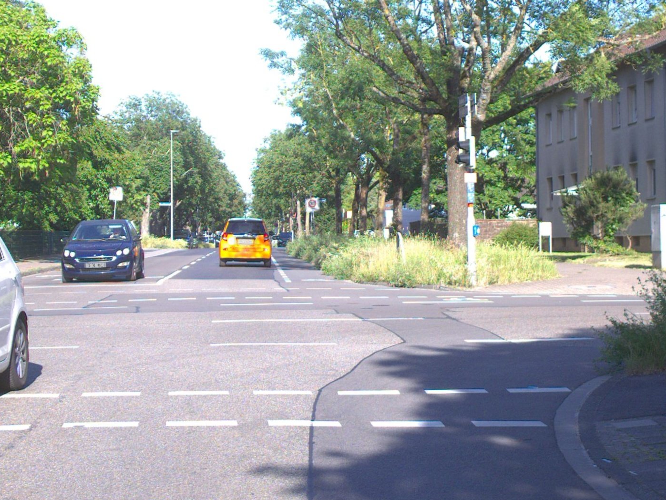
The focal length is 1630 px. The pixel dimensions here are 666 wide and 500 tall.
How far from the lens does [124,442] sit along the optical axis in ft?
34.6

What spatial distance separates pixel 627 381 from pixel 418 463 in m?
4.38

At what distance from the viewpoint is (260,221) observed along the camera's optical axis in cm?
5198

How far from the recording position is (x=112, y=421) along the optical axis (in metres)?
11.8

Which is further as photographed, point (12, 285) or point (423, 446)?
point (12, 285)

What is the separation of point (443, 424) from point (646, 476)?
7.81 feet

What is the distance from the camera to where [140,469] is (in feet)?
31.3

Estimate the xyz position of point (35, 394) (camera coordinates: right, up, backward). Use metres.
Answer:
(-2.46, -1.18, -13.45)

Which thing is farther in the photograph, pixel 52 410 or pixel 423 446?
pixel 52 410

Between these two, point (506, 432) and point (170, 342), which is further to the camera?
point (170, 342)

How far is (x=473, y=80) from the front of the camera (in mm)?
38956

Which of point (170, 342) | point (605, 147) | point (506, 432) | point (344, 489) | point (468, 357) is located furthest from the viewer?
point (605, 147)

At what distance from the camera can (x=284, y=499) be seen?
855 centimetres

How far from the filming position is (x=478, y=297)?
28.4 m

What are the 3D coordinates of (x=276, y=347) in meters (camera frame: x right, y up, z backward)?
(-0.63, -1.08, -18.34)

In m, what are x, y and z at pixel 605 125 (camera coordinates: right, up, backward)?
(10.71, 4.84, -64.51)

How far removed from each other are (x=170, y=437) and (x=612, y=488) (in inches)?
125

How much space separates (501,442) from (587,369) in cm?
479

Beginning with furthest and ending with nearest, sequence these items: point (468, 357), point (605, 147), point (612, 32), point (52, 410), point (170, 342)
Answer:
point (605, 147)
point (612, 32)
point (170, 342)
point (468, 357)
point (52, 410)

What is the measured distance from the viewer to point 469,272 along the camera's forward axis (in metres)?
33.3

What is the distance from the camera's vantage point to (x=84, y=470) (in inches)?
374

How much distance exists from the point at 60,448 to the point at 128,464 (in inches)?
30.6

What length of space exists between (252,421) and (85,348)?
23.3ft
